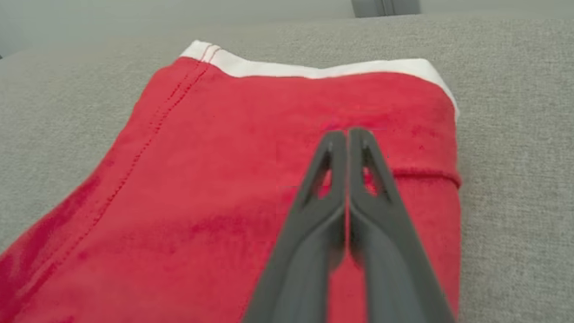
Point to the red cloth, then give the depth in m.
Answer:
(227, 214), 0.157 m

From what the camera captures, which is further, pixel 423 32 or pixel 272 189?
pixel 423 32

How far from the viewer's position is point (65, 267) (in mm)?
163

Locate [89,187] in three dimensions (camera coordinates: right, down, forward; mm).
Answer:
(-83, 10, 193)

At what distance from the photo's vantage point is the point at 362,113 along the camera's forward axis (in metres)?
0.172

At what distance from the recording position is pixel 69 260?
0.165 m

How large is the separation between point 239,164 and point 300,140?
0.026 m

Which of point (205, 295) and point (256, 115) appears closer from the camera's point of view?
point (205, 295)

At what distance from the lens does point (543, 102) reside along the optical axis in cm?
21.1

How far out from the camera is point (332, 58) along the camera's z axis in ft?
0.998

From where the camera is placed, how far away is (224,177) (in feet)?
0.560

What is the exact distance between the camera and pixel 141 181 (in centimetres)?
18.3

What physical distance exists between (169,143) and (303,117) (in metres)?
0.060

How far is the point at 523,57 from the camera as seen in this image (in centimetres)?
24.4

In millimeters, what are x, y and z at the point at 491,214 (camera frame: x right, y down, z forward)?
(88, 23, 179)

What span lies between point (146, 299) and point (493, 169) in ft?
0.501

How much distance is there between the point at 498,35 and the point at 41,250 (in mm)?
282

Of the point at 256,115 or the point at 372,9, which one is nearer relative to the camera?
the point at 256,115
